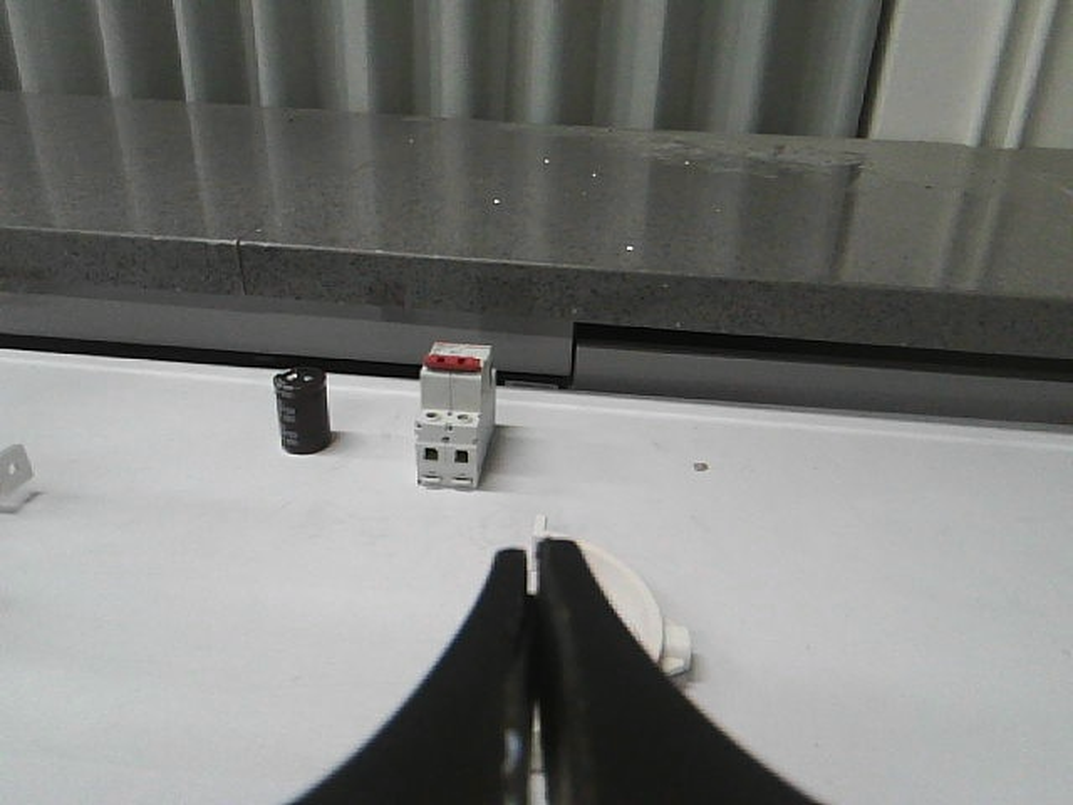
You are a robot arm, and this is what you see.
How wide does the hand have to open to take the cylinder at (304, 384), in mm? 29 millimetres
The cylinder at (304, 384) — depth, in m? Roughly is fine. 0.49 metres
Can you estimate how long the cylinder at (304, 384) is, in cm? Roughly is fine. 5 centimetres
